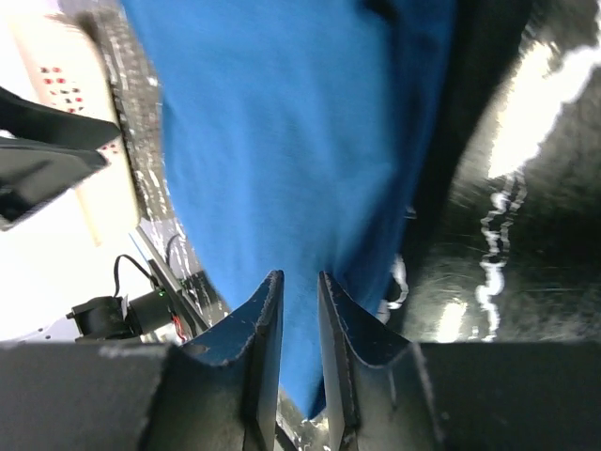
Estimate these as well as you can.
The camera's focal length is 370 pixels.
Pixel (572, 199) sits 91 mm from the camera.
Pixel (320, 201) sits 149 mm from the camera.
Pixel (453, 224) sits 122 mm from the camera.
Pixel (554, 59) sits 84 mm from the camera.
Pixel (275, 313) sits 104 mm from the camera.
